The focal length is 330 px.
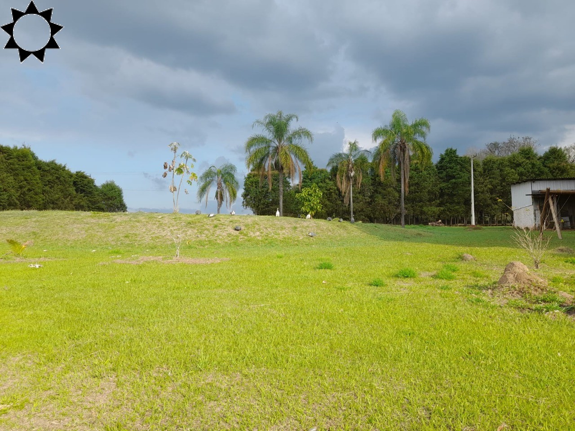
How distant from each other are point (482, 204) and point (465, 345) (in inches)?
1753

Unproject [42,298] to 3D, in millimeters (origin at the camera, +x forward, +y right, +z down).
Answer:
(5941, -4480, 1521)

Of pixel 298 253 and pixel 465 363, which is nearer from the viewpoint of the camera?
pixel 465 363

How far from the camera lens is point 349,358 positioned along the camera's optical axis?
3338mm

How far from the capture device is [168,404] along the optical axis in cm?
262

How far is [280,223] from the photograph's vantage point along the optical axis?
2339cm

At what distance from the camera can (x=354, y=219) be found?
146 feet

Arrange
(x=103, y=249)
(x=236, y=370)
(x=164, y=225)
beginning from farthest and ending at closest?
(x=164, y=225) → (x=103, y=249) → (x=236, y=370)

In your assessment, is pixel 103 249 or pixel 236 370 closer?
pixel 236 370

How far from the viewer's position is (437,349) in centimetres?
349

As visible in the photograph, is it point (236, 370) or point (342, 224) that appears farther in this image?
point (342, 224)

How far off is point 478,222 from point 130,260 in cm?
4736

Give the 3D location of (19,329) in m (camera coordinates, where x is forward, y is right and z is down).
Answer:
(4.30, -3.55, 1.51)

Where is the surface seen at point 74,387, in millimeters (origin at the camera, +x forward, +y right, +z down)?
(2912, -1906, 1541)

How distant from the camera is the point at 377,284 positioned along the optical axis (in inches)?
263

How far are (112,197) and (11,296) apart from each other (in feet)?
182

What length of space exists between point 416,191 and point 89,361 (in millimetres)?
45856

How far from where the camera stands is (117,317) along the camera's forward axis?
4766 millimetres

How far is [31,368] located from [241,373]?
215 centimetres

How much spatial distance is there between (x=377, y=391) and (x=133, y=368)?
231 cm

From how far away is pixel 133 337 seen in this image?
13.0 feet

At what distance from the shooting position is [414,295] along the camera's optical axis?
5.89 metres

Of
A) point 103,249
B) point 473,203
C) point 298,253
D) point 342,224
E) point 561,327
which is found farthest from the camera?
point 473,203
